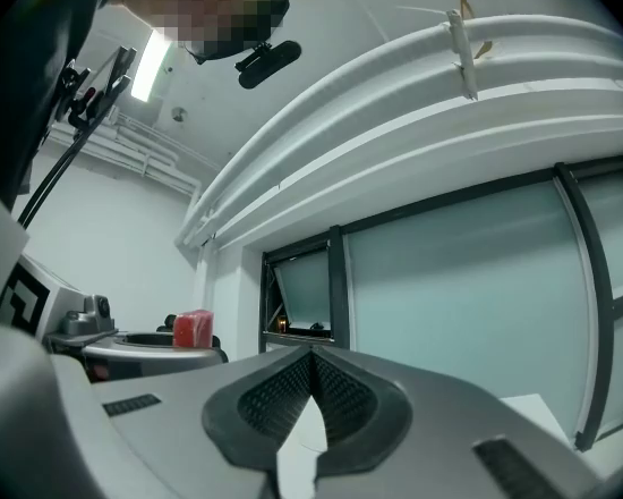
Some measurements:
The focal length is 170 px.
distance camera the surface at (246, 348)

1.4m

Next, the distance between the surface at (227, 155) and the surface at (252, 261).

1.6m

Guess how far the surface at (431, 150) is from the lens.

0.7m

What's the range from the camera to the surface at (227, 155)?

2.1m

